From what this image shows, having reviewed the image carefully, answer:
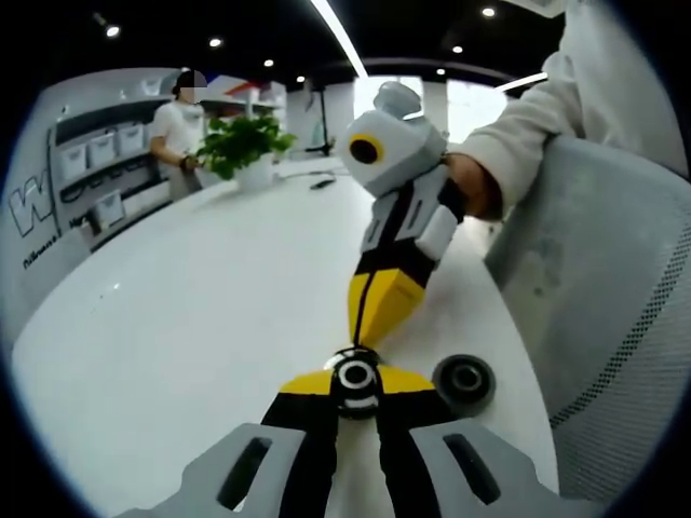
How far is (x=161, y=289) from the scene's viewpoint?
0.23 m

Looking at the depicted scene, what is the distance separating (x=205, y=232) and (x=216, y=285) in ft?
0.80

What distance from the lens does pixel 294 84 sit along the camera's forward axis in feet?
11.53

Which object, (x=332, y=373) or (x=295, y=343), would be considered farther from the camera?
(x=295, y=343)

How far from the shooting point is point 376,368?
0.11 metres

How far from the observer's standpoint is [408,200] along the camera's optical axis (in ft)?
0.56

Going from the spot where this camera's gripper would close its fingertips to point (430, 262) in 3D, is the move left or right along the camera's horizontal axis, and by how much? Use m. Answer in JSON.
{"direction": "right", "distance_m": 0.045}

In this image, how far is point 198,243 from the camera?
1.192ft

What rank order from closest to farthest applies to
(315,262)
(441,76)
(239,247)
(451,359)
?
(451,359)
(315,262)
(239,247)
(441,76)

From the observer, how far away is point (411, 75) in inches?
133.53

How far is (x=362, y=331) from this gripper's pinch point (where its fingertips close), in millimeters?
25

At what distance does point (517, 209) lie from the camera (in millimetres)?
220

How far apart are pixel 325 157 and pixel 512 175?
2031 millimetres

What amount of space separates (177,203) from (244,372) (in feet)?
3.62

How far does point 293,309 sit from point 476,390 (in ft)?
0.54

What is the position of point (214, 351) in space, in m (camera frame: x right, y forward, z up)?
(-0.115, 0.157, -0.072)

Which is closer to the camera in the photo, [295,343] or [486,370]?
[486,370]

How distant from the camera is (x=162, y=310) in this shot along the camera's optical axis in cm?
20.0

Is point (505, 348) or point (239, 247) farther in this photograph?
point (239, 247)

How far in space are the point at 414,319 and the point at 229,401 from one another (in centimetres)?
15.6

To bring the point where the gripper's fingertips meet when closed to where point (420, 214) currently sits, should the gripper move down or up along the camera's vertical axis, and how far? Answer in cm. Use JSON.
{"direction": "up", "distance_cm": 9.1}

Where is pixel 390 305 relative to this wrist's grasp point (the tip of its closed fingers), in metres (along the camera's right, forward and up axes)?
(0.018, 0.013, 0.035)

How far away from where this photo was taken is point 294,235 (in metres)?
0.35

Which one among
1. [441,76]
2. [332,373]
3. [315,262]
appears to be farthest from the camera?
[441,76]

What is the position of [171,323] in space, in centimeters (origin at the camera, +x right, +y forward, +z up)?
(-19.1, 18.2, -6.2)

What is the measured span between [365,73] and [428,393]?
16.872 feet

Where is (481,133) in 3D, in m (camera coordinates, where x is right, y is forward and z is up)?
(0.145, 0.198, 0.149)
